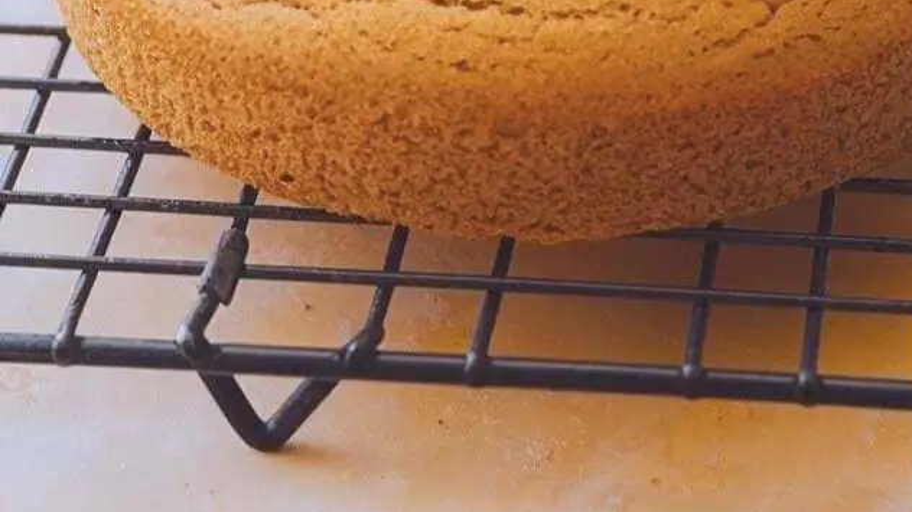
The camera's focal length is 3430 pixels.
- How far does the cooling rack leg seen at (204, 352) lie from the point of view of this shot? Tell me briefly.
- 62.1 centimetres, roughly.
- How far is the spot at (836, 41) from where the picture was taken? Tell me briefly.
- Close to 65.6 centimetres.
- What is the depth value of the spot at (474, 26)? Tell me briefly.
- Approximately 64.8 centimetres.
